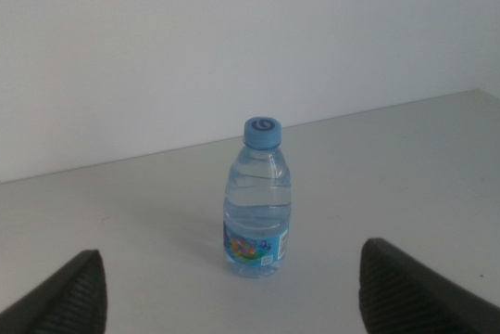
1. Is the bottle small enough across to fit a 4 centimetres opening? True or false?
False
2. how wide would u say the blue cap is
2.9 centimetres
